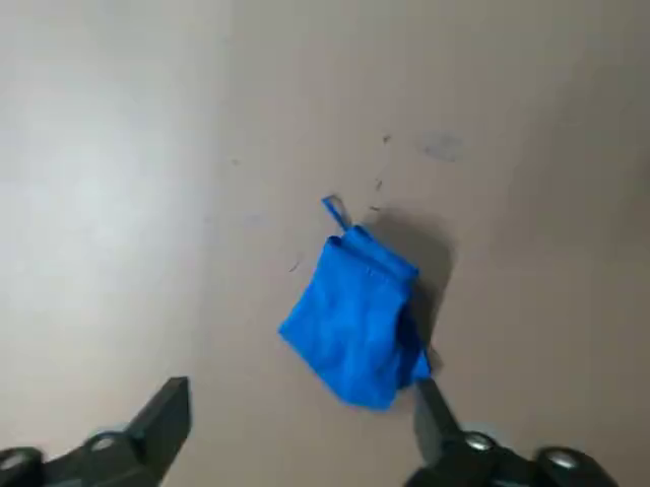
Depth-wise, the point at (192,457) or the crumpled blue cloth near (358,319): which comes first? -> the crumpled blue cloth near (358,319)
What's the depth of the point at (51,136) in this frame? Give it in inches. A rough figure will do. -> 14 in
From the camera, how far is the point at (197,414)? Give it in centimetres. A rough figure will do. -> 42 cm
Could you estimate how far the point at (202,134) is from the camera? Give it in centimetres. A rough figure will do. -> 33 cm
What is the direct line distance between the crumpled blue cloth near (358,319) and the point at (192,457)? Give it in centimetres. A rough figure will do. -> 27 cm
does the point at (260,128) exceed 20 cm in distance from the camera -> yep
